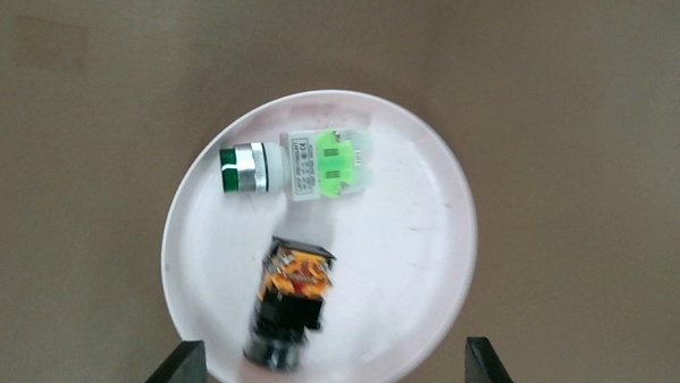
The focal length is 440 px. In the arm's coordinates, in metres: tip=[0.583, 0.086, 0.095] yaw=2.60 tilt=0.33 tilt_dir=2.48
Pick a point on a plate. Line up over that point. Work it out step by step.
Plate: at (402, 236)
Going straight down, the gripper lands at: (301, 281)
Offset right in the image: about 0.070 m
Offset up in the image: about 0.011 m
Image right, in the arm's axes = (cos(yaw), sin(yaw)) = (cos(2.60), sin(2.60)) = (-0.857, 0.516)
Image up, in the arm's axes = (-sin(yaw), cos(yaw)) = (-0.516, -0.857)
Move = offset right * image right + offset up * image up = 0.070 * (-0.857, 0.516) + 0.011 * (-0.516, -0.857) = (-0.066, 0.027) m
Goal = tip + move = (0.583, 0.086) + (-0.066, 0.027) = (0.517, 0.113) m
Length of the move = sqrt((-0.066)^2 + 0.027^2) = 0.071 m
Lined up already (within 0.02 m)? 0.071 >= 0.02, so no
